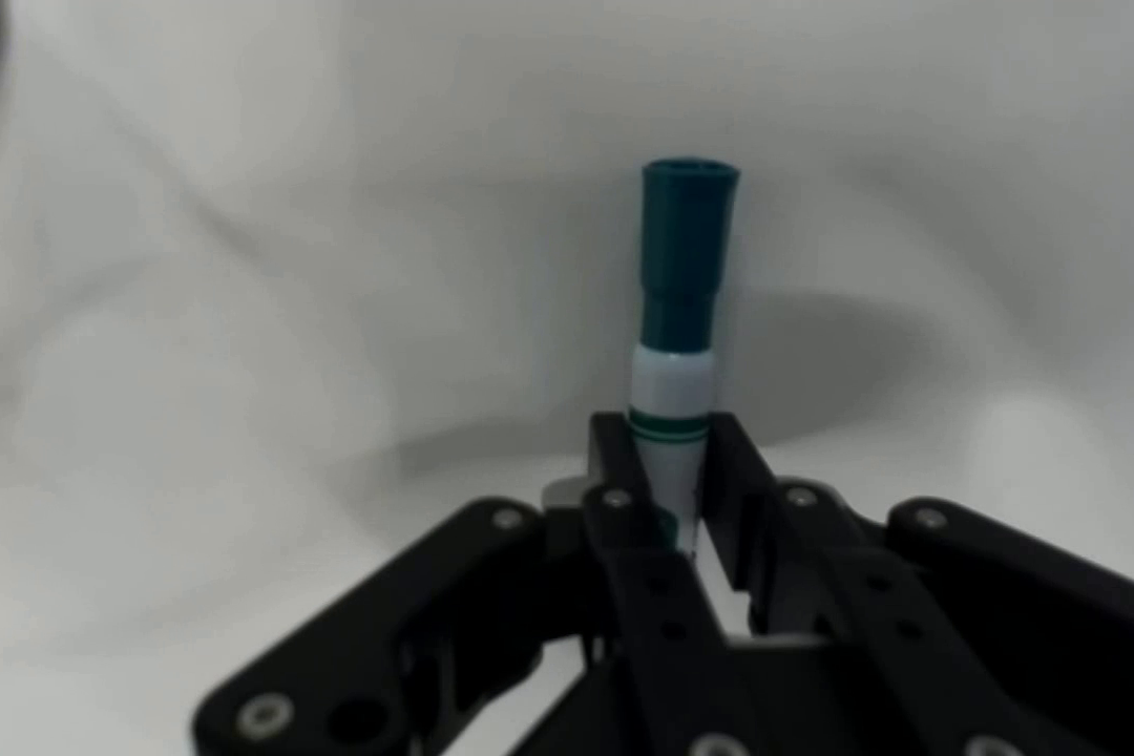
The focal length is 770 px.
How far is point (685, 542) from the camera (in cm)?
16.6
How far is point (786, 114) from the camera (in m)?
0.153
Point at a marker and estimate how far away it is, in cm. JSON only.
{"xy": [690, 185], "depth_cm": 13.8}
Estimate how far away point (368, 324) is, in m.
0.180
